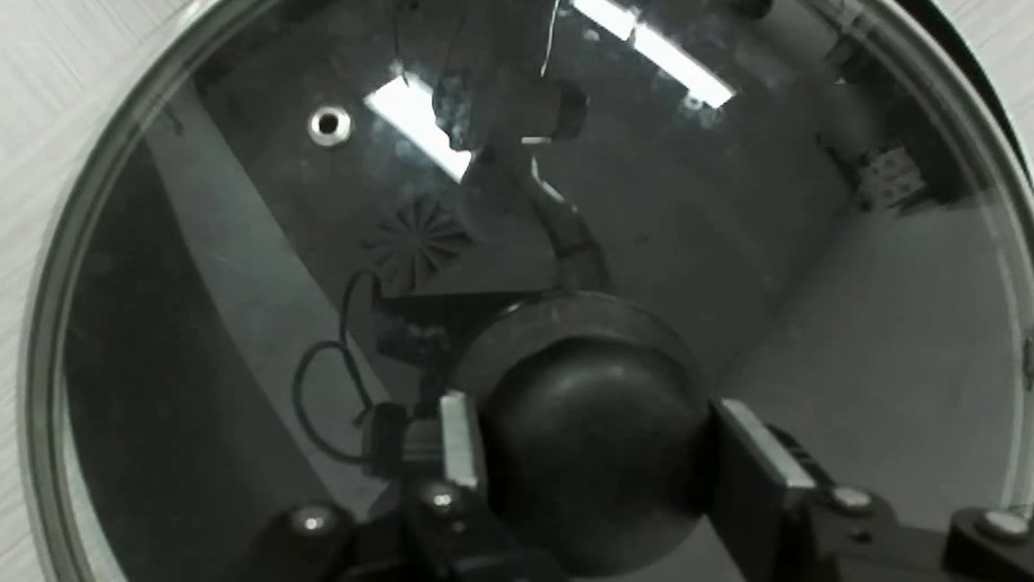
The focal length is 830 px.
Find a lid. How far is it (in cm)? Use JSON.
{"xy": [431, 135], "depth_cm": 20.7}
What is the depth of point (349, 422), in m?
0.21
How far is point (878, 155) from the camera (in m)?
0.21
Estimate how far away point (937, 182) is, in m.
0.21
